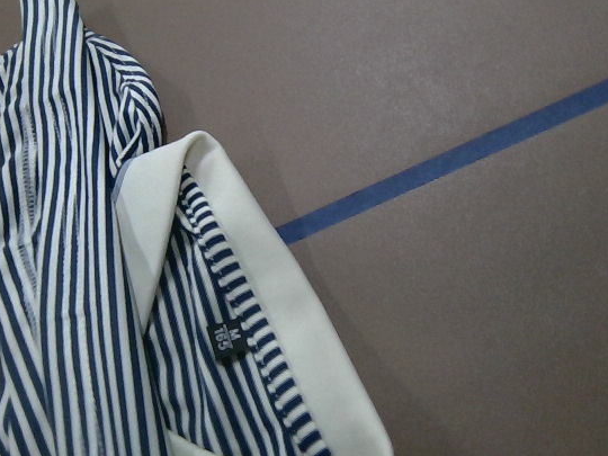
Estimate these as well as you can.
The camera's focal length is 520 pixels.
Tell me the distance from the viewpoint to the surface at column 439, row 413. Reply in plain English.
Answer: It's roughly 18.0 cm from the lens.
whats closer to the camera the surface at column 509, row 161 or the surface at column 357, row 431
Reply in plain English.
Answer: The surface at column 357, row 431 is closer to the camera.
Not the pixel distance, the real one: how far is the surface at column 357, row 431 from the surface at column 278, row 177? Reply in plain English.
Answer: About 11.5 cm apart.
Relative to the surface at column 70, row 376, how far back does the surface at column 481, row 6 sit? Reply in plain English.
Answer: Just about 5.1 cm.
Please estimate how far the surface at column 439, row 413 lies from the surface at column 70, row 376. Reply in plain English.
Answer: It comes to 13.5 cm.
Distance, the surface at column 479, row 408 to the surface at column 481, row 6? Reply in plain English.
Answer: Approximately 18.1 cm.
